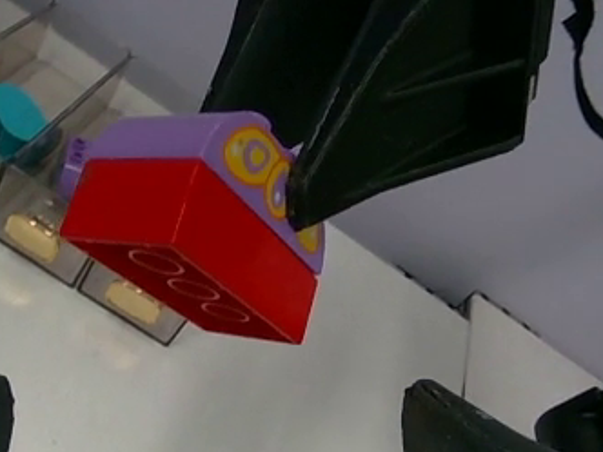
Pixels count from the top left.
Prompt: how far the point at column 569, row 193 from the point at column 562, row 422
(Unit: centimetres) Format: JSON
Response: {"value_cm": 29.9}

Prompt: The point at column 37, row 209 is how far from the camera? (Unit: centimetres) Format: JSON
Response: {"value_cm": 46.1}

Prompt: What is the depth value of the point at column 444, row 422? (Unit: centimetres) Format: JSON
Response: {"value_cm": 12.0}

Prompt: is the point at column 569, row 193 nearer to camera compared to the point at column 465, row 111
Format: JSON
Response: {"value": false}

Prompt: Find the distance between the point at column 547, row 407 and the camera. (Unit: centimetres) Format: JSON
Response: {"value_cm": 72.8}

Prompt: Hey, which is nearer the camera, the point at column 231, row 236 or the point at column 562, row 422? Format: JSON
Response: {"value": "point at column 231, row 236"}

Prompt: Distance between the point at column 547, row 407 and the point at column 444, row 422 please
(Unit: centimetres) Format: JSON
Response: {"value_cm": 66.6}

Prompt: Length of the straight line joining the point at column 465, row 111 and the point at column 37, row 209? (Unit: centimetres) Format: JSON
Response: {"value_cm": 33.5}

